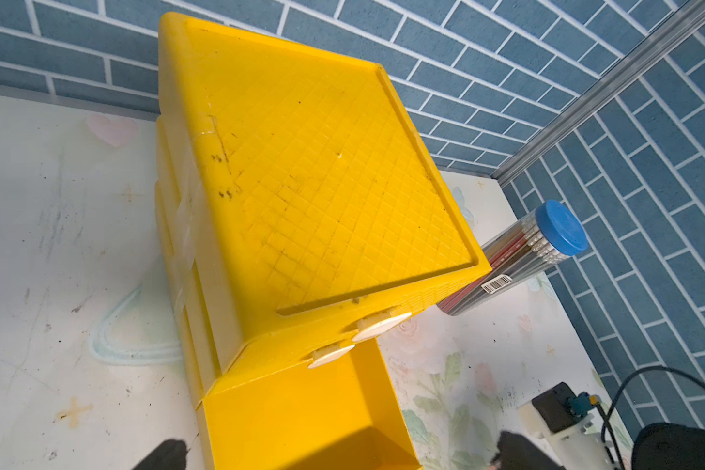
To reach the yellow plastic drawer near <318, 225>, does the blue cap near <560, 227> need to go left or right, judging by the image? left
Based on this camera view, which vertical direction (down or up) increases the gripper's clearance from the yellow plastic drawer near <318, 225>? down
Is the blue cap near <560, 227> a place that the yellow plastic drawer near <318, 225> reaches by moving closer to the camera or farther from the camera? farther
